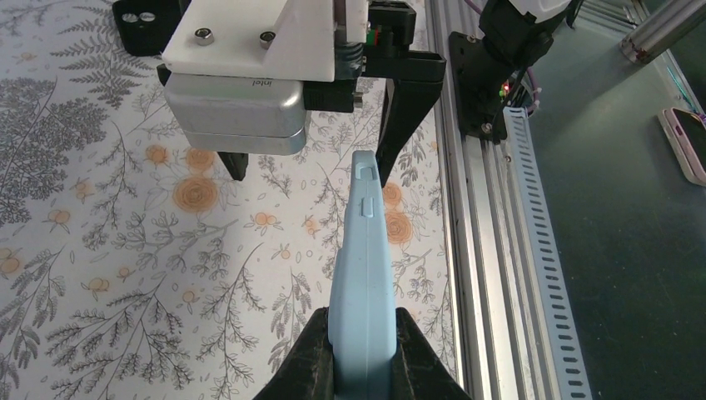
The spot at [395, 285] sits 36.0 centimetres from the camera.
Along the camera's viewing axis, the spot at [112, 336] is 27.2 centimetres out.
Looking through the camera, the spot at [643, 159] is about 57.7 centimetres away.
